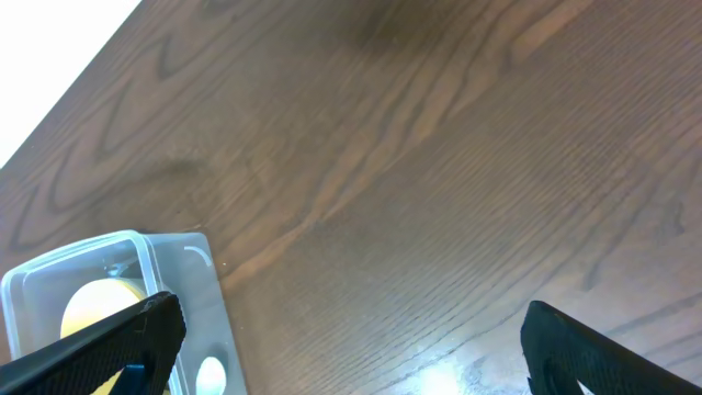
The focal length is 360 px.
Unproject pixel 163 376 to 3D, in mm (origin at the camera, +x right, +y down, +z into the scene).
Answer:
(-47, 46, 90)

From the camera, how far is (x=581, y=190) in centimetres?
28.3

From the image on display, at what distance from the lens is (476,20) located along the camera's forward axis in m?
0.307

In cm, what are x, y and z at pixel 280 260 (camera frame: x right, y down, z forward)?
(-6.9, 6.6, 36.2)

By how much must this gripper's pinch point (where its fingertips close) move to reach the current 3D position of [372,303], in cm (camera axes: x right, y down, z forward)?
(2.3, 6.6, 23.9)

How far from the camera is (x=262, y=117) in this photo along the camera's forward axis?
0.368 metres

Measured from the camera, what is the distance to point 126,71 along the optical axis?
42.2 centimetres

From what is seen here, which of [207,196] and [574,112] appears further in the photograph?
[207,196]

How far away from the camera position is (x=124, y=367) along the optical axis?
0.250 ft

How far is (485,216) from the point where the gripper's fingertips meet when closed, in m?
0.241

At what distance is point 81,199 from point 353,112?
366 mm

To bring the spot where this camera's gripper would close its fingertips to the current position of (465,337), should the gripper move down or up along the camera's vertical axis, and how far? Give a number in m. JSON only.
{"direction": "down", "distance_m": 0.089}

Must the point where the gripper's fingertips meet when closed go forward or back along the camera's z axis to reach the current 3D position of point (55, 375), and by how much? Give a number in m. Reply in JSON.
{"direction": "back", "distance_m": 0.034}

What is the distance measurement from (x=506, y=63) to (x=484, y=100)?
0.035m

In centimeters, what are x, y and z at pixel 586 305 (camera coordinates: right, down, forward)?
(19.1, 8.8, 28.2)

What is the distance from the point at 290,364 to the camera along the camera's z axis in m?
0.359

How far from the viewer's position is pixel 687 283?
0.863 ft

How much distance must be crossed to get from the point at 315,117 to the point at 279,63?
0.234 ft

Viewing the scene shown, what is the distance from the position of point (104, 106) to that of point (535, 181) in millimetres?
484

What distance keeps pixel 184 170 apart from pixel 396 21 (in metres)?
0.272

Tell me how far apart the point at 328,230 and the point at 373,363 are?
0.132 meters

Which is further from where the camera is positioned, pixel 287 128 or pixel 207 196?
pixel 207 196

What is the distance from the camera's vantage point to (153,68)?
411 mm

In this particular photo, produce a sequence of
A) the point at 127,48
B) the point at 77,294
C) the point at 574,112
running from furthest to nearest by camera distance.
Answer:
the point at 127,48, the point at 77,294, the point at 574,112

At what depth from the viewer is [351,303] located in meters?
0.340

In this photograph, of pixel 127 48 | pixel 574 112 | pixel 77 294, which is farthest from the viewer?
pixel 127 48

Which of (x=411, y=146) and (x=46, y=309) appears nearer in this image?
(x=411, y=146)
